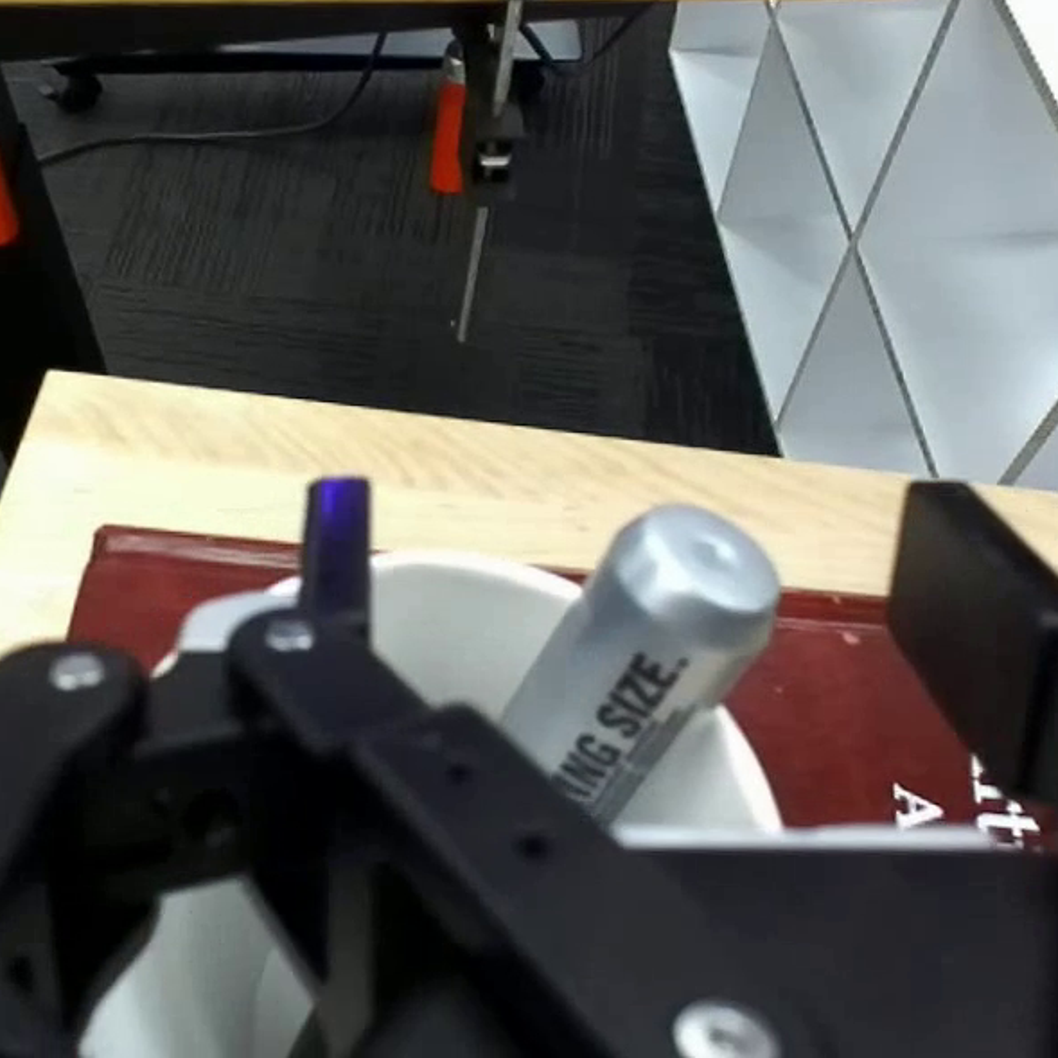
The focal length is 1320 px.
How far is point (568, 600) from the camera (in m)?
0.174
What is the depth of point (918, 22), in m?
1.005
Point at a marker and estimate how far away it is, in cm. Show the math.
Position in the image: (636, 681)
Endpoints: (578, 598), (711, 709)
Span in the image = √((711 − 578)² + (709 − 598)²) = 173 px
True span ≈ 1.9 cm
Distance from the camera = focal length × true span ÷ span in the image = 1320 × 1.9 ÷ 173 = 14.5 cm
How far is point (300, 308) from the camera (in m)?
1.477
